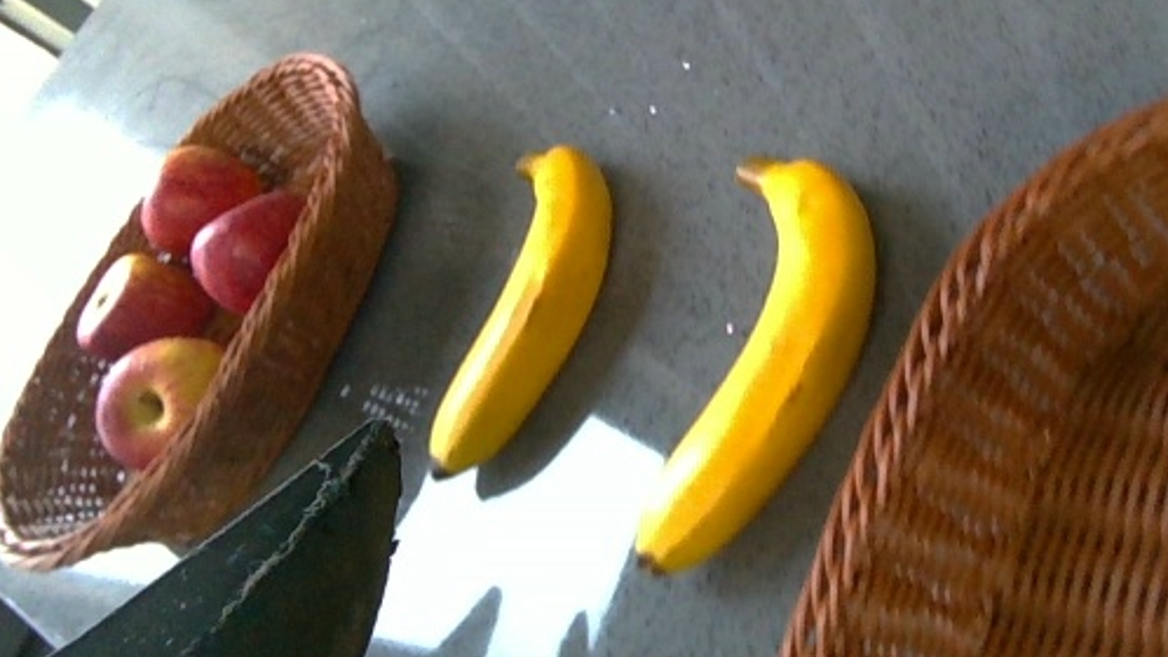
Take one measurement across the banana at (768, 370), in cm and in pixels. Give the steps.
Real size ≈ 16.2 cm
Opposite edges: (720, 547), (825, 167)
Size in the image = √((825 - 720)² + (547 - 167)²) = 394 px
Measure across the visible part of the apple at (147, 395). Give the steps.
Real size ≈ 7.4 cm
Opposite edges: (103, 446), (198, 339)
Size in the image = √((198 - 103)² + (446 - 339)²) = 143 px
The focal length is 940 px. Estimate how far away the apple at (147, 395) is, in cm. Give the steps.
Depth = focal length × real size / size in the image = 940 × 7.4 / 143 = 48.6 cm
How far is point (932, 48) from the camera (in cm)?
44.8
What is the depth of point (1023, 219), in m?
0.30
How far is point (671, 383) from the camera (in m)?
0.42
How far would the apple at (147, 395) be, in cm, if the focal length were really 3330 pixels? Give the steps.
Depth = focal length × real size / size in the image = 3330 × 7.4 / 143 = 172.3 cm
